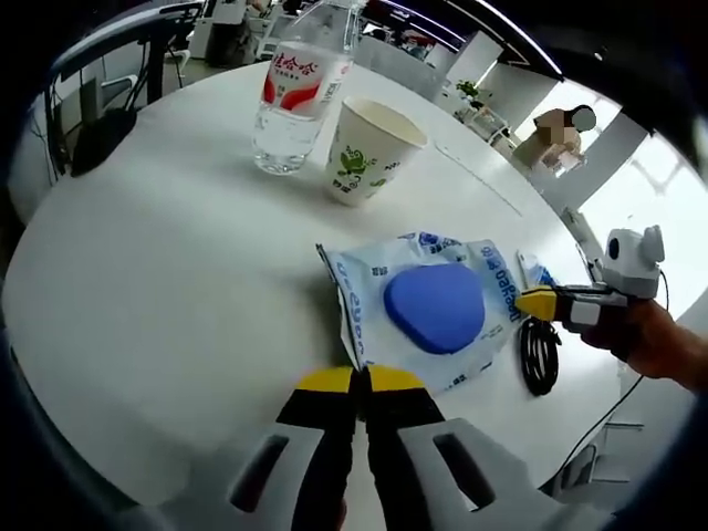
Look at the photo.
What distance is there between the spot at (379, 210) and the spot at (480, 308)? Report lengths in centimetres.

12.9

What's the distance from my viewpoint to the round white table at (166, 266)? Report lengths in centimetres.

10.7

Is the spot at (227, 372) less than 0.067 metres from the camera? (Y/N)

N

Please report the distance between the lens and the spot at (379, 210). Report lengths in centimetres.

21.7

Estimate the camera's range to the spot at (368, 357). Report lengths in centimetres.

12.8

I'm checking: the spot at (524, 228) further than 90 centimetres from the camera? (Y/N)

N

